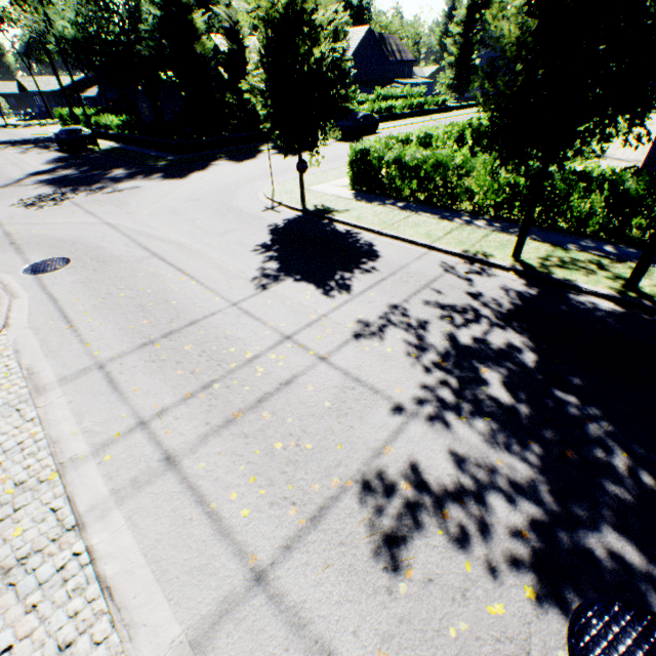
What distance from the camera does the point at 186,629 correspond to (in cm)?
289

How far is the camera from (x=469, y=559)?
10.7 feet

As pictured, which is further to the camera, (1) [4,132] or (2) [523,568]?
(1) [4,132]

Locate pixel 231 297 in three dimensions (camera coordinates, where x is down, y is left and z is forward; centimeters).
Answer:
(-69, 220, 746)

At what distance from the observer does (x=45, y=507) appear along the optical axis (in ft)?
12.4

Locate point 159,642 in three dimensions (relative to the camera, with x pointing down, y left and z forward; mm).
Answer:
(2705, 1452, 2824)

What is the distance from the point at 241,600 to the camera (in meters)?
3.05

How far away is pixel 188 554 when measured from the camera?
3367mm

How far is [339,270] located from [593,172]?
24.7ft

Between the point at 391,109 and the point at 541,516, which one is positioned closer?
the point at 541,516

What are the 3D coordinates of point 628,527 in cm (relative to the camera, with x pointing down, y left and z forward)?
(209, -315, 344)

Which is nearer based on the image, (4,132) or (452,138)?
(452,138)

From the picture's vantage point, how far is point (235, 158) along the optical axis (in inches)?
877

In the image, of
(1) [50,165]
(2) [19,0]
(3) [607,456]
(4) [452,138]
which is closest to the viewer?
(3) [607,456]

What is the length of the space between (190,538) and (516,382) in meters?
4.89

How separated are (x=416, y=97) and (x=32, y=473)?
54.1 m

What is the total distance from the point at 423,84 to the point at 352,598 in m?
79.7

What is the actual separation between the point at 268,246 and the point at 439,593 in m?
8.82

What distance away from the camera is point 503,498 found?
3709mm

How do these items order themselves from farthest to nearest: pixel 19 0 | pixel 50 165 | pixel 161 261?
1. pixel 19 0
2. pixel 50 165
3. pixel 161 261

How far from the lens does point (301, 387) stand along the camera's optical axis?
5168 mm

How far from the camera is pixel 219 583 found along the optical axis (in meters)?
3.15

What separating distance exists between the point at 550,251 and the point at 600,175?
232 cm
